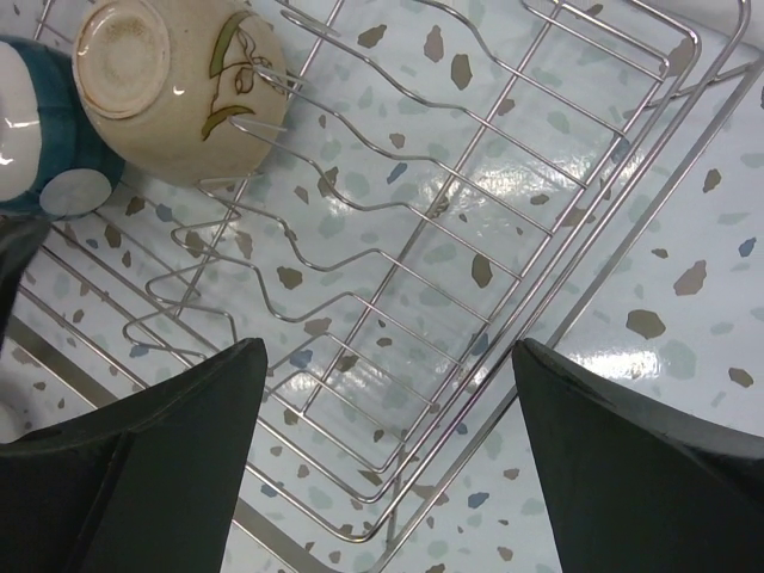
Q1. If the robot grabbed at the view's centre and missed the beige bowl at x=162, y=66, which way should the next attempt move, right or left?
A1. left

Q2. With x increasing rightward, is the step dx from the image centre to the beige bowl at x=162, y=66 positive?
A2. no

